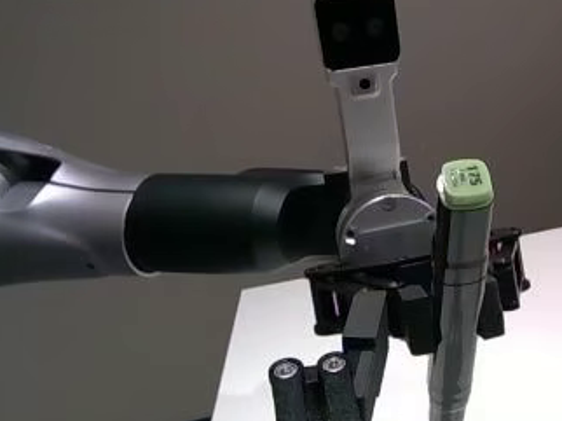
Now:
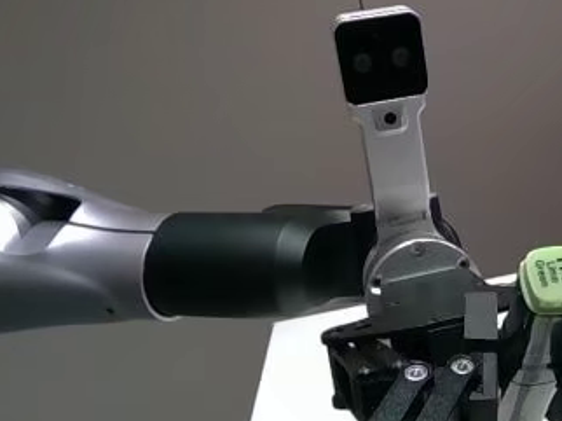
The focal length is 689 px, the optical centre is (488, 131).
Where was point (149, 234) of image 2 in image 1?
[129, 194]
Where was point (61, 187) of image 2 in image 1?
[40, 149]
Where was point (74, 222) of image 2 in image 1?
[54, 182]
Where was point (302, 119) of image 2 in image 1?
[269, 94]
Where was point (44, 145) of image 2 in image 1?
[3, 116]
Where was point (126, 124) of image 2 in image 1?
[89, 96]
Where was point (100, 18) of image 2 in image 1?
out of view
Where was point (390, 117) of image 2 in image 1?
[364, 83]
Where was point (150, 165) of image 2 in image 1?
[114, 137]
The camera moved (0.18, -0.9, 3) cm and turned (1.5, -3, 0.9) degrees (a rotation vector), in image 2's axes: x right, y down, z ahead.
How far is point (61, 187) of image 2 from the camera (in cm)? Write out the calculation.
In image 1: (40, 149)
Lens distortion: too large to triangulate
Depth: about 49.5 cm
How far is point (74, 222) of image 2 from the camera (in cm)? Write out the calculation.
In image 1: (54, 182)
Lens distortion: too large to triangulate
Depth: about 46.5 cm
